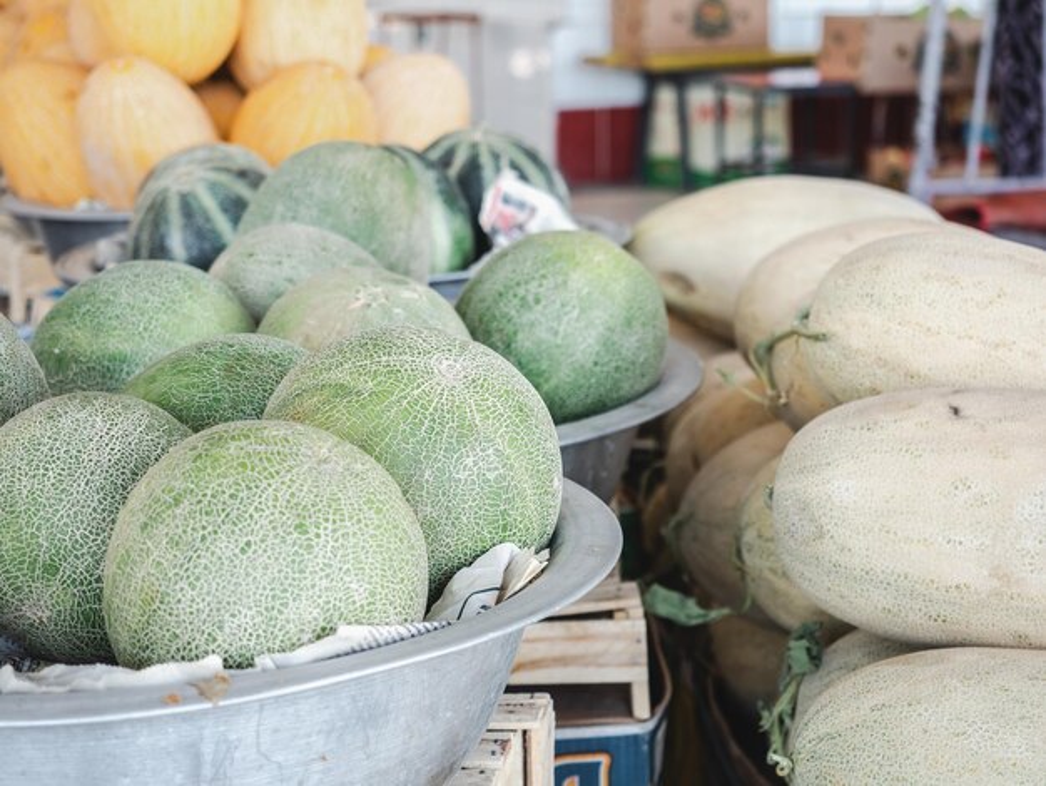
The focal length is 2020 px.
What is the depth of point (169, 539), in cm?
126.3
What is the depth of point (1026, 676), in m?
1.466
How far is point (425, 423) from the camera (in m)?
1.369
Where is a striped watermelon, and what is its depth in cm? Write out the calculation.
Location: (487, 166)
Edge pixels: (425, 153), (565, 184)
Apparent span = √((565 − 425)² + (184 − 153)²) = 143 px
True span ≈ 16.0 cm
Distance = focal length × true span ÷ apparent span = 2020 × 16.0 ÷ 143 = 226.0 cm
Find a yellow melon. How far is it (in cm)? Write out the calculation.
Location: (136, 124)
Edge pixels: (96, 193), (167, 72)
Apparent span = √((167 − 96)² + (193 − 72)²) = 140 px
True span ≈ 16.4 cm
Distance = focal length × true span ÷ apparent span = 2020 × 16.4 ÷ 140 = 236.6 cm
